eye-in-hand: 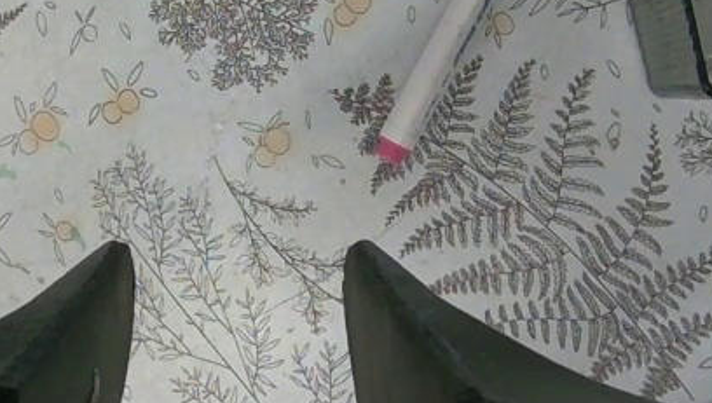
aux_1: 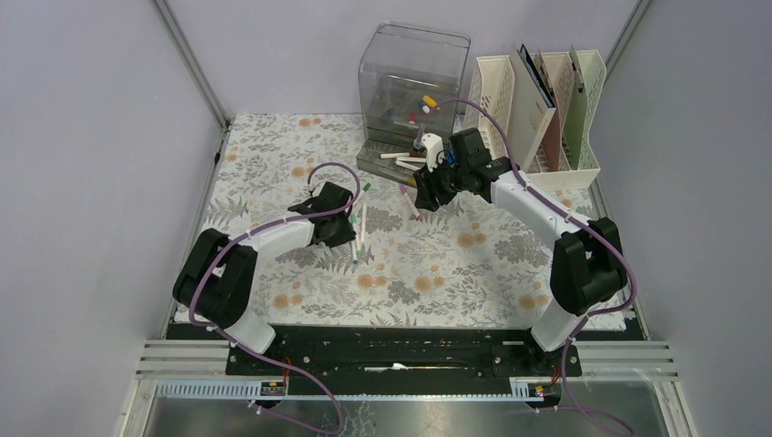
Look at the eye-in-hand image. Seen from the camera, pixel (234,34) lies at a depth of 28.1 cm.
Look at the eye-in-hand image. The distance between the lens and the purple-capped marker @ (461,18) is 26.5 cm.
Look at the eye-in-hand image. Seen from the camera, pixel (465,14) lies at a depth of 26.4 cm.
